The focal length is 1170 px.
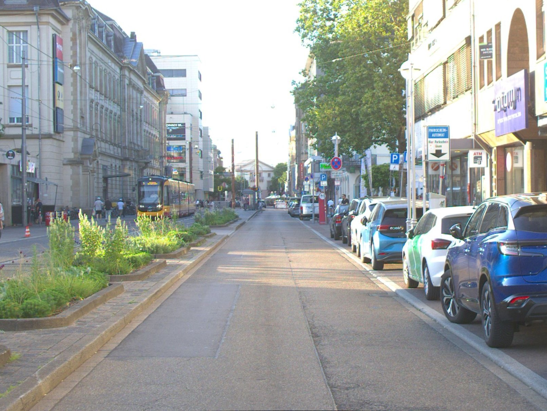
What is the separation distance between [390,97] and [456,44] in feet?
76.8

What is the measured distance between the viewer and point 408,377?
10548mm

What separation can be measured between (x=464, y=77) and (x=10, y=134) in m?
44.1

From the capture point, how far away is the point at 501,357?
1190cm

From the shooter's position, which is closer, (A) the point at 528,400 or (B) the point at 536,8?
(A) the point at 528,400

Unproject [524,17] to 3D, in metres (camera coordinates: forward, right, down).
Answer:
(32.52, 6.99, -5.20)

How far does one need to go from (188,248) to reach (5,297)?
17839 mm

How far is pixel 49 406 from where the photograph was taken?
899 centimetres

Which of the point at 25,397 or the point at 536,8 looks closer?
the point at 25,397

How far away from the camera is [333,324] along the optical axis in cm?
1528

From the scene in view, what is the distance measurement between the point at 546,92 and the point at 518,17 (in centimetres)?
408

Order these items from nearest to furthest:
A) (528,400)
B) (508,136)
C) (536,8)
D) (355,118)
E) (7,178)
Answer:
(528,400), (536,8), (508,136), (355,118), (7,178)

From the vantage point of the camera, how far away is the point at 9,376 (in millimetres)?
9840

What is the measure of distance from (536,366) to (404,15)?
6235 centimetres

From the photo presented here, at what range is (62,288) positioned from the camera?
15790mm

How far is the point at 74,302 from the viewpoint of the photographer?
15073 mm

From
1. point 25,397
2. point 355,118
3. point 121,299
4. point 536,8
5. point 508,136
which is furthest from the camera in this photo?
point 355,118

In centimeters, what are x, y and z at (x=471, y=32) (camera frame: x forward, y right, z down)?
(4096, 696, -602)

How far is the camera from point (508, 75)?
115 feet

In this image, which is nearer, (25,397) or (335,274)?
(25,397)

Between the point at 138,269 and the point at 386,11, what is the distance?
4843 cm

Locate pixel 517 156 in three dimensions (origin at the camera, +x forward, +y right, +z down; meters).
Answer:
(37.56, 7.84, -1.55)

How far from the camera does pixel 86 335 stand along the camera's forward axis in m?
12.8
